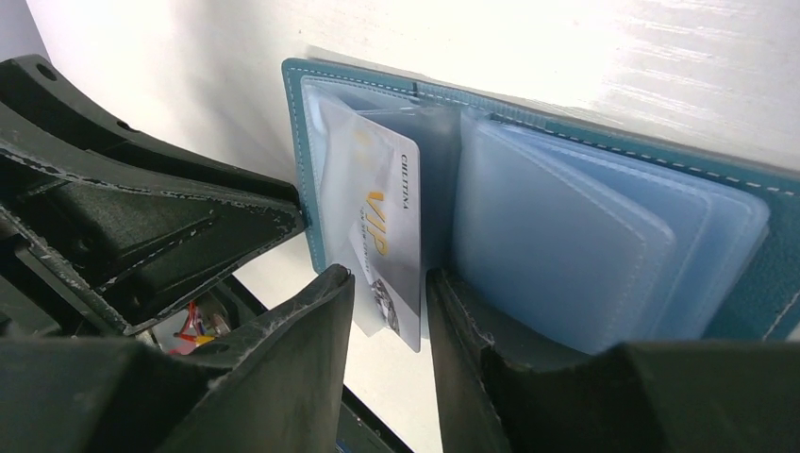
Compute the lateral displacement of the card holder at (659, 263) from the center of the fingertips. 6 cm right
